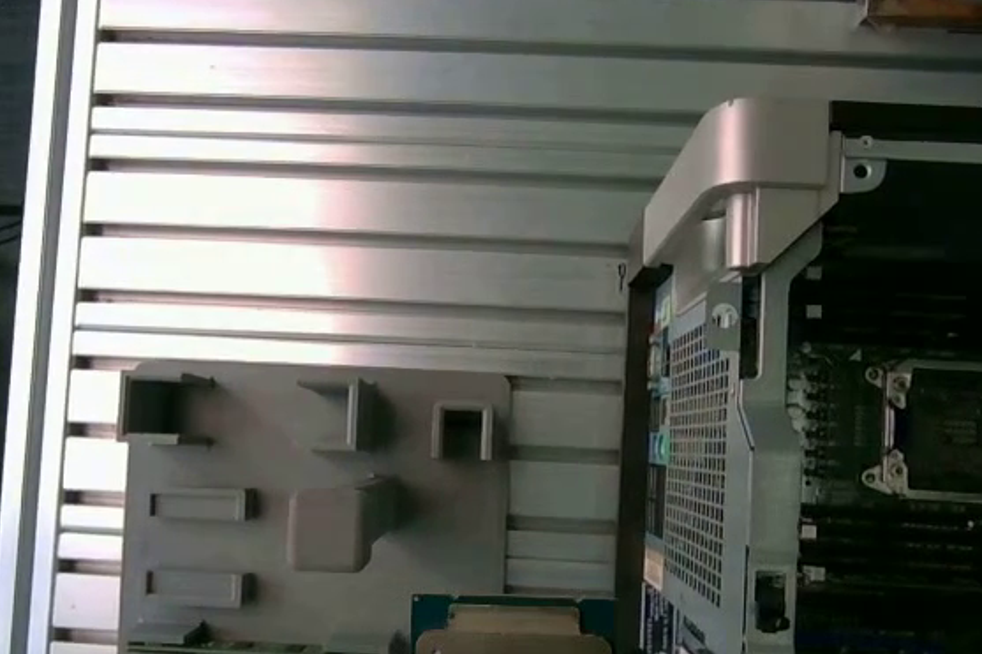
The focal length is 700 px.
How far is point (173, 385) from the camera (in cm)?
40.2
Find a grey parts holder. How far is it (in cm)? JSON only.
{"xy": [305, 496], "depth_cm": 25.8}
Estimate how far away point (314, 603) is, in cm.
39.4
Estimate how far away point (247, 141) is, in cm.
41.6
